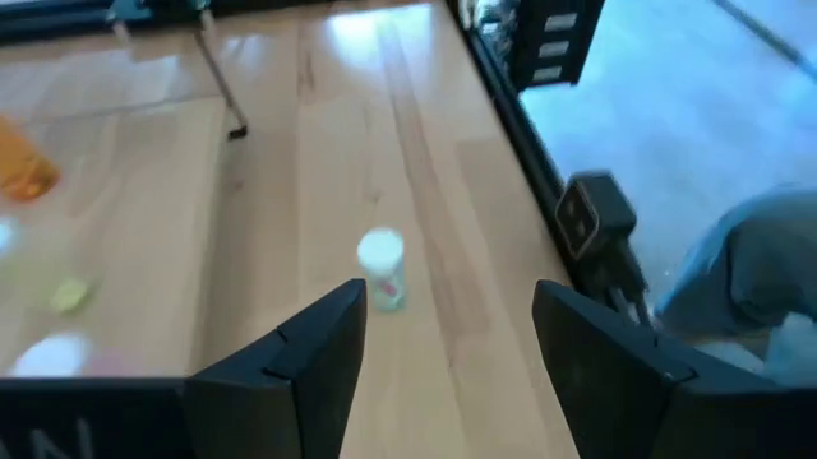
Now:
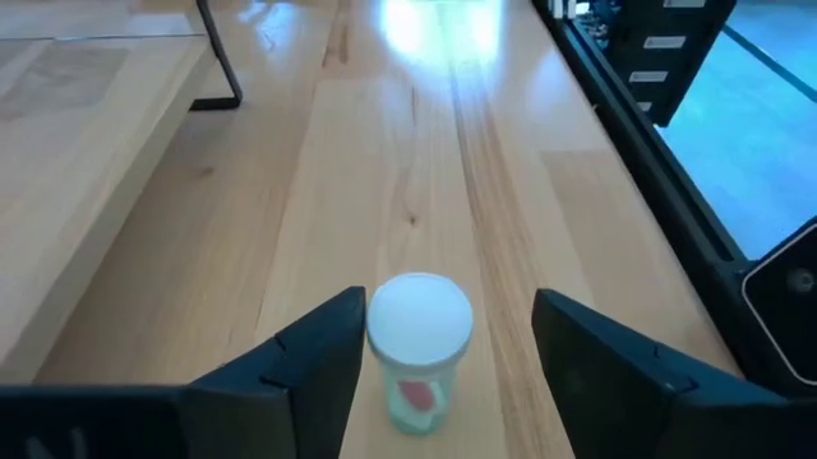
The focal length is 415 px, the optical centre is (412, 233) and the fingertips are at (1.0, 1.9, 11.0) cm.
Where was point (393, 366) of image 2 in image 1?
[372, 273]
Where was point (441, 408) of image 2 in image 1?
[401, 295]
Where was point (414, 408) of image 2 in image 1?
[387, 296]
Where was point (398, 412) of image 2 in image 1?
[380, 300]
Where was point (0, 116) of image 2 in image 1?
[112, 181]
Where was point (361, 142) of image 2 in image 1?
[335, 151]
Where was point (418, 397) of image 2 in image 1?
[388, 289]
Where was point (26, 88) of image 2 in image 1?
[120, 155]
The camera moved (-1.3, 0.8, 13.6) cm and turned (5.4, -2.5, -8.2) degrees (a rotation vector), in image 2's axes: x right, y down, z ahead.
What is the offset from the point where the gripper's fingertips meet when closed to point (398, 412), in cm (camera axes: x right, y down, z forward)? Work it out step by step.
Same point in image 1: (380, 300)
Lens distortion: small
With the camera's turn undone = (380, 300) rotated by (-5.4, 2.5, 8.2) degrees = (385, 336)
Disparity in y = 336 - 412 = -76 px
Pixels from centre = 336 - 233 = 103 px
Depth = (focal length × move down - pixels from centre × move ahead) / disparity = (415 × 0.8 - 103 × 13.6) / (-76) = (332 - 1400.8) / (-76) = -1068.8 / (-76) = 14.1 cm
Right of the camera = (x - centre x) × depth / focal length = (398 - 412) × 14.1 / 415 = -0.5 cm
Down from the camera = (y - centre y) × depth / focal length = (412 - 233) × 14.1 / 415 = 6.1 cm
Offset = (right, down, depth) - fingertips = (-0.5, 6.1, 14.1) - (1.0, 1.9, 11.0) = (-1.5, 4.2, 3.1) cm
Between the fingers? no
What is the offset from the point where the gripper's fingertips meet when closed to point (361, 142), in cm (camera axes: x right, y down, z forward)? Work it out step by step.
Same point in image 1: (335, 151)
Lens distortion: small
With the camera's turn undone = (335, 151) rotated by (-5.4, 2.5, 8.2) degrees = (364, 183)
Disparity in y = 183 - 142 = 41 px
Pixels from centre = 183 - 233 = -50 px
Depth = (focal length × move down - pixels from centre × move ahead) / disparity = (415 × 0.8 - (-50) × 13.6) / 41 = (332 - (-680)) / 41 = 1012 / 41 = 24.7 cm
Right of the camera = (x - centre x) × depth / focal length = (361 - 412) × 24.7 / 415 = -3.0 cm
Down from the camera = (y - centre y) × depth / focal length = (142 - 233) × 24.7 / 415 = -5.4 cm
Offset = (right, down, depth) - fingertips = (-3.0, -5.4, 24.7) - (1.0, 1.9, 11.0) = (-4.0, -7.3, 13.7) cm
Between the fingers? no
